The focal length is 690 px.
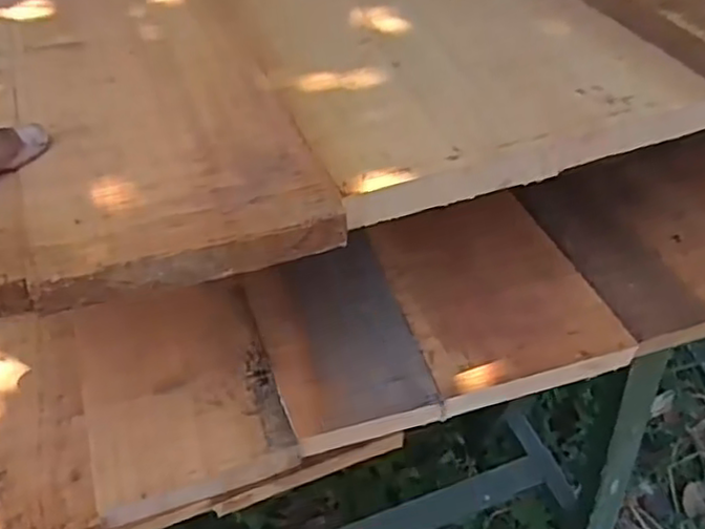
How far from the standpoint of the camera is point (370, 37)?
0.458 metres

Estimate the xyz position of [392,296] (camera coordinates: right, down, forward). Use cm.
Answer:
(2.9, 2.4, 50.1)

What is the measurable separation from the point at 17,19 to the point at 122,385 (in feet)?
0.876

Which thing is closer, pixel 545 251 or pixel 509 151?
pixel 509 151

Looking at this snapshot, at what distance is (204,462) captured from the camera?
0.409 meters

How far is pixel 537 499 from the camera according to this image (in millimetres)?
1300

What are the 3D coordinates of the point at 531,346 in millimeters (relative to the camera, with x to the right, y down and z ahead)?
(119, 55, 462)

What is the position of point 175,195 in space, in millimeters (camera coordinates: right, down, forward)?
(-87, -33, 340)

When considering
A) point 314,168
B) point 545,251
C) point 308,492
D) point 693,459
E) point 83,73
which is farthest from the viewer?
point 693,459

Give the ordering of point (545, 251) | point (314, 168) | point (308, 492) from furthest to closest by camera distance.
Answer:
point (308, 492) > point (545, 251) > point (314, 168)

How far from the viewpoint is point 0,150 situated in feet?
1.136

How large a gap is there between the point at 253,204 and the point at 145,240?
0.178 feet

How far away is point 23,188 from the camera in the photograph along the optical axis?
1.130 ft

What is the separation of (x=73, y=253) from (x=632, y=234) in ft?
1.388

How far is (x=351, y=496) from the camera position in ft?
4.488

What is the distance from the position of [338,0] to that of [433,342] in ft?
0.825

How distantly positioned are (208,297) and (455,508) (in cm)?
92.5

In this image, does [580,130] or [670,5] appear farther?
[670,5]

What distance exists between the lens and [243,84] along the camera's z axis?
16.42 inches

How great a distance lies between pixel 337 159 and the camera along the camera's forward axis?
0.357 metres

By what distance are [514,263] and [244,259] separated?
0.259 meters

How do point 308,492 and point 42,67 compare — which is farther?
point 308,492

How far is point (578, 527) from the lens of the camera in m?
1.131
